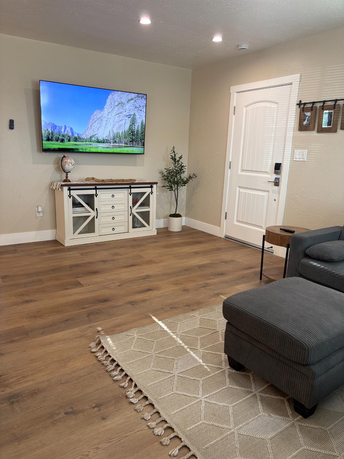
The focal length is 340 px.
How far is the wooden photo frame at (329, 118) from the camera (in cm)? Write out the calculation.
Edges: (328, 104), (328, 133)
Real size ≈ 29.1 cm
Size in pixels = 133 - 104 = 29 px
Distance = focal length · real size / size in pixels = 340 · 29.1 / 29 = 341.2 cm
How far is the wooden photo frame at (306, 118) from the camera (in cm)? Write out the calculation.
Edges: (308, 106), (306, 131)
Real size ≈ 26.8 cm
Size in pixels = √((308 - 306)² + (131 - 106)²) = 25 px
Distance = focal length · real size / size in pixels = 340 · 26.8 / 25 = 364.5 cm
